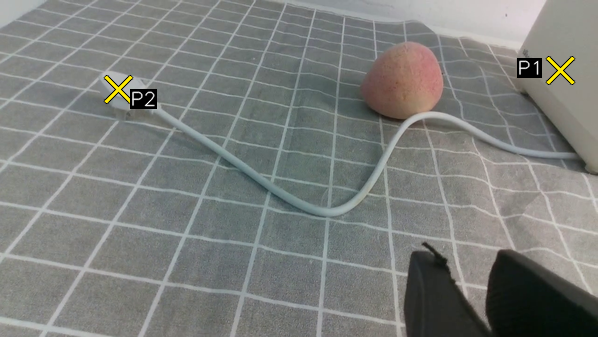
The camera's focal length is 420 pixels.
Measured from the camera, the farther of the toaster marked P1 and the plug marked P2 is the toaster.
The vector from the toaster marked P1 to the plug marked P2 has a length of 448mm.
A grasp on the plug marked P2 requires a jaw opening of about 31mm.
